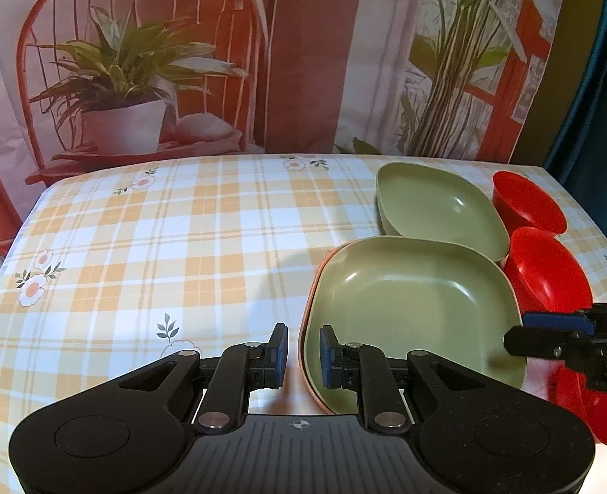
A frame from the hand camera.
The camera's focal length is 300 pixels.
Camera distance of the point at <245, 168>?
33.7 cm
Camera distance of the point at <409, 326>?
19.0 cm
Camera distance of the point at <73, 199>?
28.4 cm
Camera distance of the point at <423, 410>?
6.7 cm
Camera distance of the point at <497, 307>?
17.7 cm
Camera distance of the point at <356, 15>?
30.6 cm
